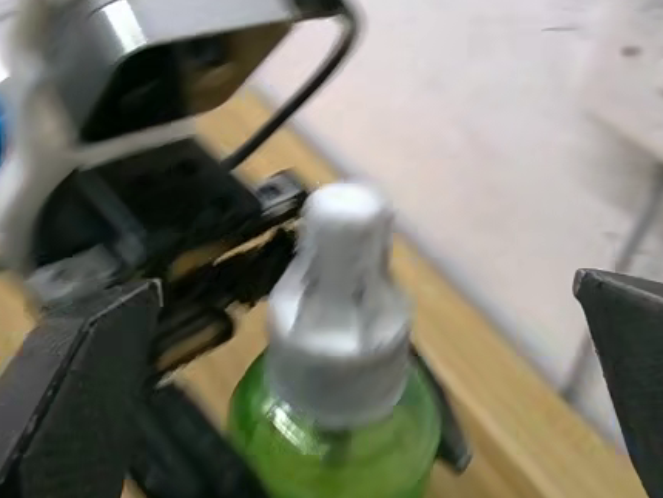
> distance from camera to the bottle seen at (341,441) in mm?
119 millimeters
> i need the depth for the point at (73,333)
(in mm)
76 millimeters
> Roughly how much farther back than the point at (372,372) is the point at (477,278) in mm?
295 millimeters
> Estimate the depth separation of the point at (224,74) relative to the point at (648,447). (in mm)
38 millimeters
